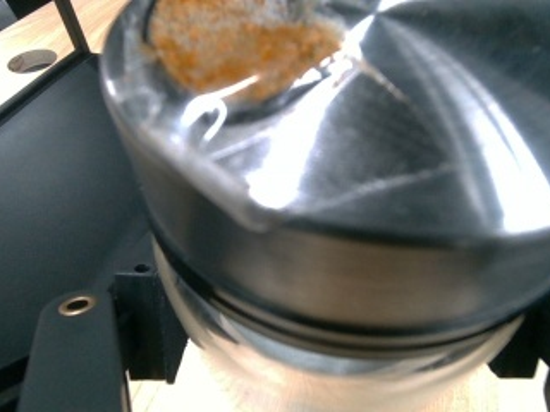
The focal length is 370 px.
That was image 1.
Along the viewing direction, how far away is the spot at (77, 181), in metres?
0.285

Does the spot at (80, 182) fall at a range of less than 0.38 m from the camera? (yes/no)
yes

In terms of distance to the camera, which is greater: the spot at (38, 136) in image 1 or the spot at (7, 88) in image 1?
spot at (7, 88) in image 1

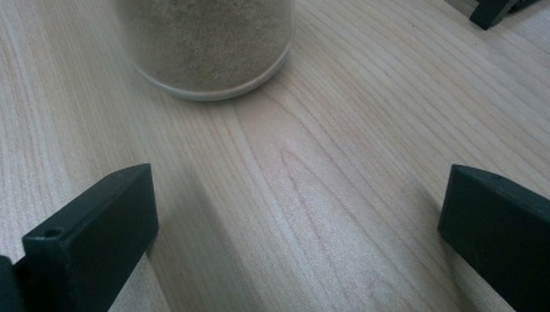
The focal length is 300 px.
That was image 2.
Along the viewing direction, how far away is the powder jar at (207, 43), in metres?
0.118

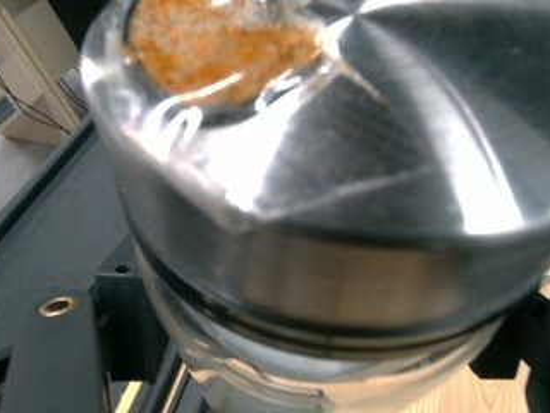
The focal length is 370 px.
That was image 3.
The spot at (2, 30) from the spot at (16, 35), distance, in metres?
0.038

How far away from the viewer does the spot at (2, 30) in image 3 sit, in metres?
1.032

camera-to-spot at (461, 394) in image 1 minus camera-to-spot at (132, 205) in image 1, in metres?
-0.083

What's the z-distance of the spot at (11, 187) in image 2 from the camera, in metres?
0.128

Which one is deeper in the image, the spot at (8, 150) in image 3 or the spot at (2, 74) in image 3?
spot at (8, 150) in image 3

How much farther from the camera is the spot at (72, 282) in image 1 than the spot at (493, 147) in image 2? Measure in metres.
0.092

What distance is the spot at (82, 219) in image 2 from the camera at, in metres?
0.060

